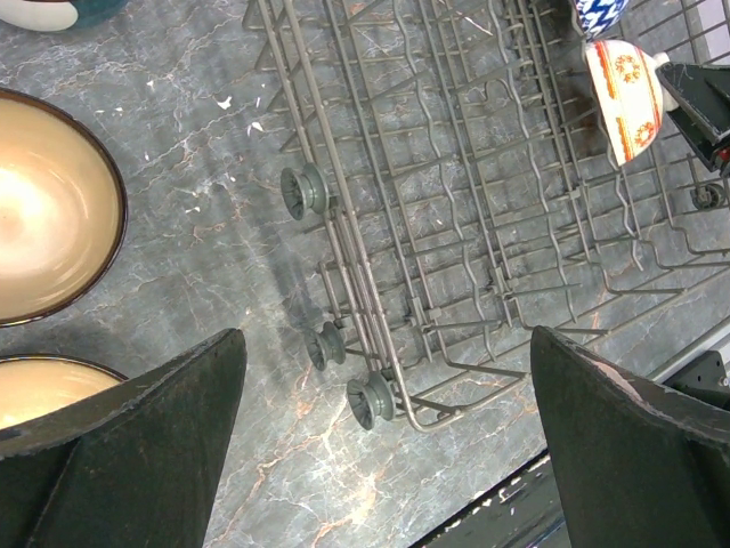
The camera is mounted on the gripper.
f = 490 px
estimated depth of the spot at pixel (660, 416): 7.7cm.
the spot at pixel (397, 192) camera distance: 38.5cm.
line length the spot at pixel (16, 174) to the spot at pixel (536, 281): 38.7cm.
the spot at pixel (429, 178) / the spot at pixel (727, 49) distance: 49.3cm.
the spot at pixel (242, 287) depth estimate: 33.5cm.
